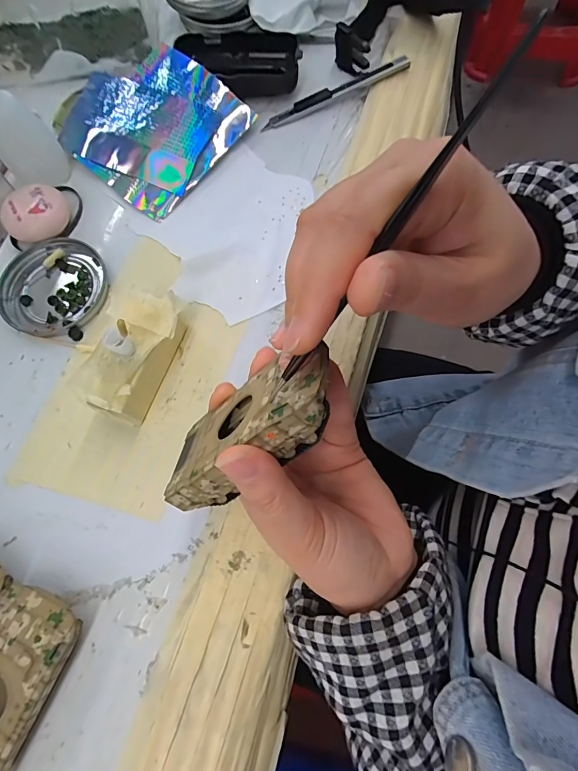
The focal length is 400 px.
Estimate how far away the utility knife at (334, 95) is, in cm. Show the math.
Edges: (265, 125), (409, 59)
True size across the view: about 13.5 cm
Size in the image = sqrt((409 - 265)^2 + (125 - 59)^2) = 158 px
Depth = focal length * true size / size in the image = 400 * 13.5 / 158 = 34.2 cm
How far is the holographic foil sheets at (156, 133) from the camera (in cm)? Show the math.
Edges: (201, 65), (99, 178)
True size across the view: about 12.6 cm
Size in the image = sqrt((201 - 99)^2 + (178 - 65)^2) = 152 px
Depth = focal length * true size / size in the image = 400 * 12.6 / 152 = 33.2 cm
